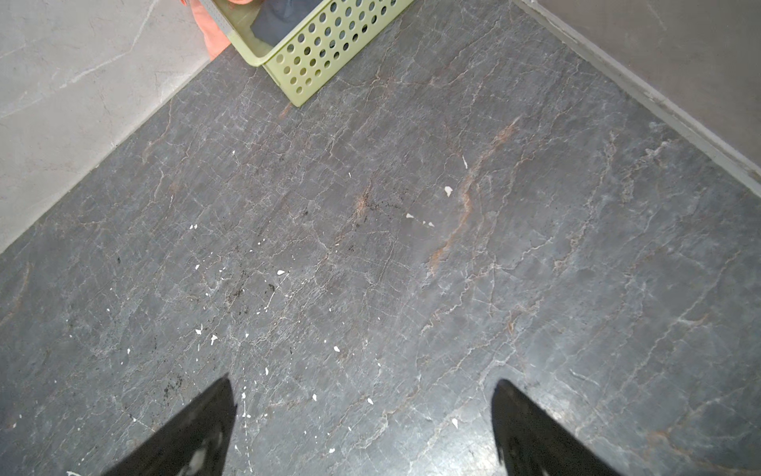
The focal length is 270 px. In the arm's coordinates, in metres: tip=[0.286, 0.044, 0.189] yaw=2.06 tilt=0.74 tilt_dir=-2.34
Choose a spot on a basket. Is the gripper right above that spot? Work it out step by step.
Basket: pixel (342, 25)
Going straight down, the gripper lands at: (410, 336)
Offset right in the image ≈ -0.057 m
Offset up in the image ≈ 0.314 m
Image right, in the arm's axes = (cos(yaw), sin(yaw)) = (cos(2.06), sin(2.06)) = (-0.470, 0.883)
Image up, in the arm's axes = (-sin(yaw), cos(yaw)) = (-0.883, -0.470)
Move = offset right × image right + offset up × image up = -0.057 × (-0.470, 0.883) + 0.314 × (-0.883, -0.470) = (-0.250, -0.198) m
New position = tip + move = (0.286, 0.044) + (-0.250, -0.198) = (0.036, -0.154) m
Distance to move = √((-0.250)² + (-0.198)²) = 0.319 m
Lined up (within 0.02 m)? 0.319 ≥ 0.02, so no
